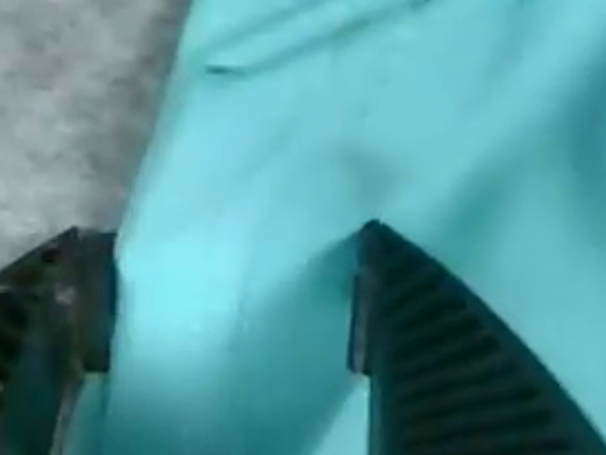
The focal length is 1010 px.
Query: Please give distance of the spot at (74, 260) from the spot at (218, 318). Report lengths in millimetres. Roughly is fine.
Result: 19 millimetres
Query: Give me the depth of the spot at (192, 351).
(A) 81 millimetres (B) 124 millimetres (C) 54 millimetres
Result: (B)
Query: Let me check the distance from the spot at (192, 351) to the spot at (469, 207).
(A) 9 millimetres (B) 18 millimetres (C) 37 millimetres (D) 4 millimetres
Result: (C)
Query: camera to the spot at (183, 373) distance pls
(A) 125 millimetres (B) 486 millimetres (C) 246 millimetres
Result: (A)
